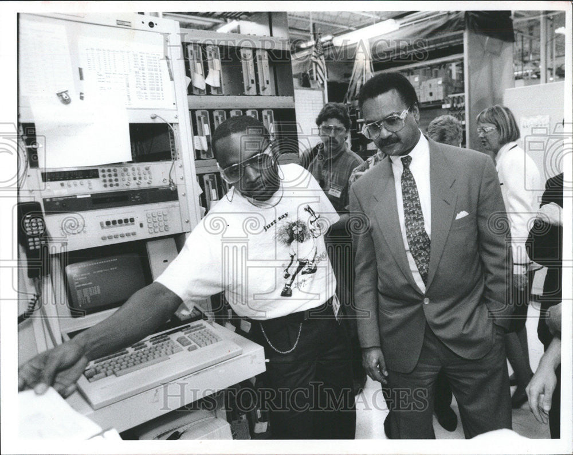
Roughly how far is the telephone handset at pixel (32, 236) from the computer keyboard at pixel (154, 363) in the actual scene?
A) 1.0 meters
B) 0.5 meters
B

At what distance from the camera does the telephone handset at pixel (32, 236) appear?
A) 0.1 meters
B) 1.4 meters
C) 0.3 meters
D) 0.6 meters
B

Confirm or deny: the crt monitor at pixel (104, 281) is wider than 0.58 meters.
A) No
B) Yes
A

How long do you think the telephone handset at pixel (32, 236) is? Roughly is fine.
0.2 meters

